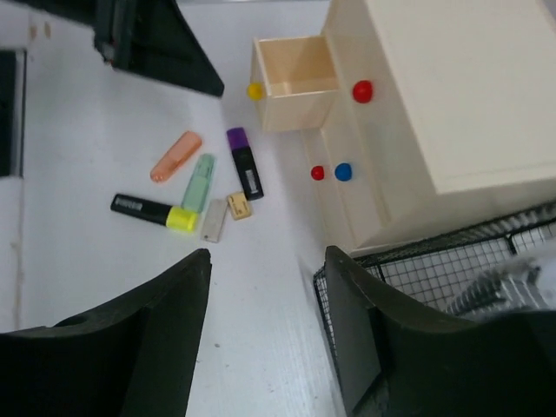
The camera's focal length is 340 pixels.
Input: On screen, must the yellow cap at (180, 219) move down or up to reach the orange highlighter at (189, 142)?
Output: up
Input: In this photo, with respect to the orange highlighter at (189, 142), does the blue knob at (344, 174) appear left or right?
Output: right
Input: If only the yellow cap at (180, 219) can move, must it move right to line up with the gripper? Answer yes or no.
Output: yes
